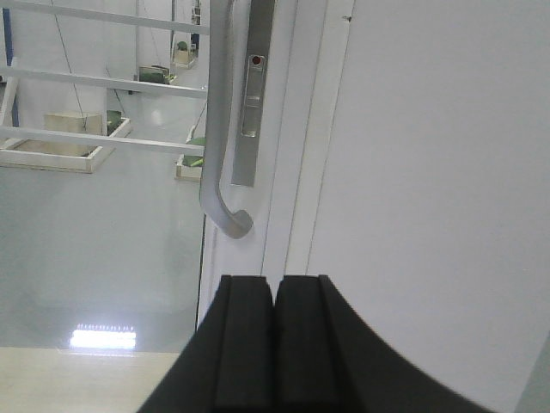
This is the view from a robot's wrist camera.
What's the distance between pixel (186, 107) and pixel (498, 98) in centimeters? 36.9
how far away is pixel (472, 16) from pixel (326, 119)
In centimeters, please. 18.9
Which of the two, pixel (124, 93) or pixel (110, 372), is further from the camera? pixel (110, 372)
Pixel (472, 16) is how far from the camera in centimeters? 46.8
Say the depth of pixel (460, 48). In centimeters, please. 47.9
At what distance from the camera does pixel (498, 98) appear in centimeters? 50.5
